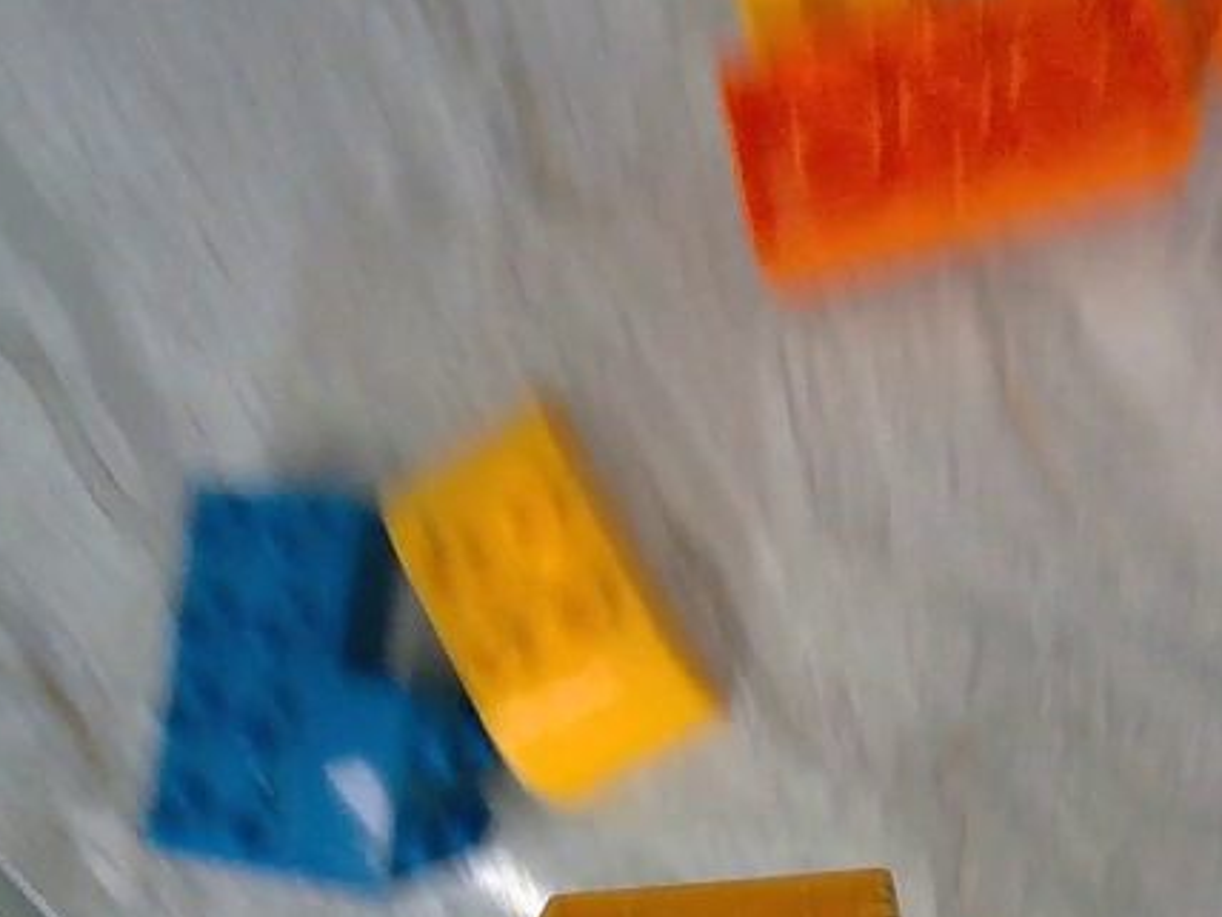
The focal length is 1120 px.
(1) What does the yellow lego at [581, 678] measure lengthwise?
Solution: 0.057 meters.
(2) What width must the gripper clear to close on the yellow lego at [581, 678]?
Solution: 0.032 meters.
